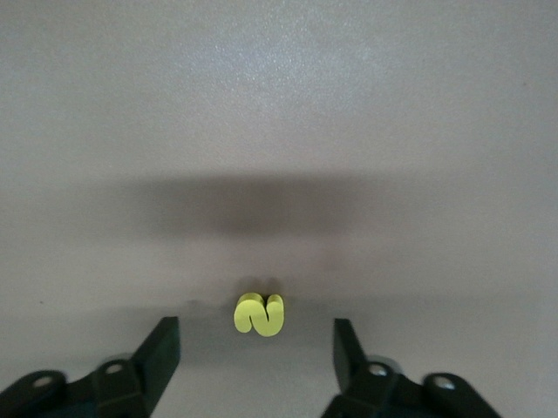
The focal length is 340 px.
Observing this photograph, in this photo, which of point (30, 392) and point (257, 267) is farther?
point (257, 267)

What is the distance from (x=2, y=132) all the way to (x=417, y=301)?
215 mm

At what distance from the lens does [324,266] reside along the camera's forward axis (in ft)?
0.549

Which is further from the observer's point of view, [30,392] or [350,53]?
[350,53]

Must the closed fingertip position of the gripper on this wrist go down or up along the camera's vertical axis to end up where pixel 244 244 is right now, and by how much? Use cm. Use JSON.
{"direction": "up", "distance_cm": 4.3}

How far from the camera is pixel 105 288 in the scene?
0.172 m

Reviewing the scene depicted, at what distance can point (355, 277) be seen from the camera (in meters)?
0.168

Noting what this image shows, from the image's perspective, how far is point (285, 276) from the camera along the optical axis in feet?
0.554

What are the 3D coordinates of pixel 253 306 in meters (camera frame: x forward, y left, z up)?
(0.163, 0.013, -0.047)

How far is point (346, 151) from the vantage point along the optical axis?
6.09 inches

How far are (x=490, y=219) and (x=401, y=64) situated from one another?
3.33 inches

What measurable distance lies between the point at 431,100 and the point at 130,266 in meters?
0.163

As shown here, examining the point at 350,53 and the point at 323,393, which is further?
the point at 323,393

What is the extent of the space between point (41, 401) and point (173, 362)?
0.182 feet

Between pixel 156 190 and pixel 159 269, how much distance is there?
40mm

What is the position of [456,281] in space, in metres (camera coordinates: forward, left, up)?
(0.168, -0.088, -0.036)

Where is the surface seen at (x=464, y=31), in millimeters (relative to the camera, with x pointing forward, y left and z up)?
(143, -78, 76)

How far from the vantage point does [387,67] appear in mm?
146

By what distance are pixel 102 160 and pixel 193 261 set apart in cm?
6.4

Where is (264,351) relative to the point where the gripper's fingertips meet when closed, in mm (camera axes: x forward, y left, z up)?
(15, -2, -15)

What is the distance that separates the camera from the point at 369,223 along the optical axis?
6.38 inches

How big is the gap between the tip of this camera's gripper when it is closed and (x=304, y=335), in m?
0.027

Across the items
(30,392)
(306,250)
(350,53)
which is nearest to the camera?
(30,392)

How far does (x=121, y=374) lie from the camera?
0.108 m

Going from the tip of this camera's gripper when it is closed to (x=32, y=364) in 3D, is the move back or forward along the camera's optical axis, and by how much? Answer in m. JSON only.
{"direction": "forward", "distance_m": 0.019}

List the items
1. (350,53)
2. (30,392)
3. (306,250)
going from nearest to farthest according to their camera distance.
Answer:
(30,392), (350,53), (306,250)

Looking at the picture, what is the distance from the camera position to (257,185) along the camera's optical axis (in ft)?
0.521
